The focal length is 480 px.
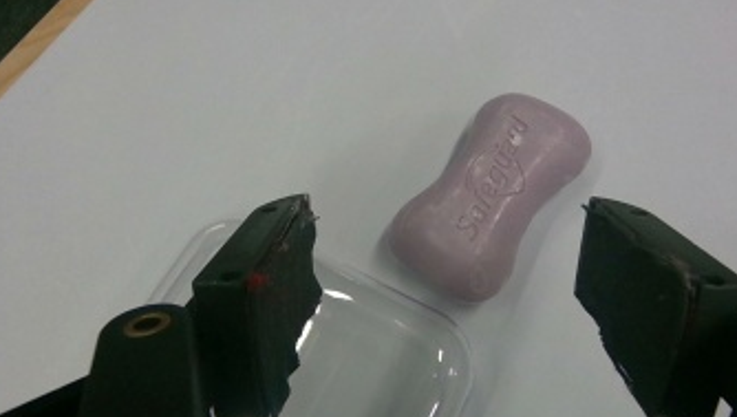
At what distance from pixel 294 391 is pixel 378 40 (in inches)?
7.14

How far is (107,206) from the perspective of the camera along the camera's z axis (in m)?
0.249

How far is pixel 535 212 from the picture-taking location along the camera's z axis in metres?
0.187

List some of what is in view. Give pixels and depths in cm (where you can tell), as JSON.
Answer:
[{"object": "clear plastic dish", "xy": [378, 382]}, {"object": "lilac waisted soap bar", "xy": [488, 197], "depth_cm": 18.0}]

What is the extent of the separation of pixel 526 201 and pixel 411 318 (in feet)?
0.218

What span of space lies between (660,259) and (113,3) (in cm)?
34.2

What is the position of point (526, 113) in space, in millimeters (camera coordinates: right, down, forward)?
(65, -39, 193)

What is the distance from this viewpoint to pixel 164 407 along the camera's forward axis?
56mm

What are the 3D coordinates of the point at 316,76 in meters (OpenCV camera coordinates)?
(-0.027, -0.070, 0.259)

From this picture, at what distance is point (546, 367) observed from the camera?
0.588ft

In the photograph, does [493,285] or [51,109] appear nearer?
[493,285]

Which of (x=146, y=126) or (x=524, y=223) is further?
(x=146, y=126)

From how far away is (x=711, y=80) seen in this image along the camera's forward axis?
0.215 metres

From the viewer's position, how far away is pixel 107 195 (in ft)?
0.826

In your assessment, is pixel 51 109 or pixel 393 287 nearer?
pixel 393 287

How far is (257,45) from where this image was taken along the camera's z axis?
27.6 centimetres

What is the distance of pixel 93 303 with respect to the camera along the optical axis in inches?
8.96

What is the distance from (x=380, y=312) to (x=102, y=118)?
0.629 feet
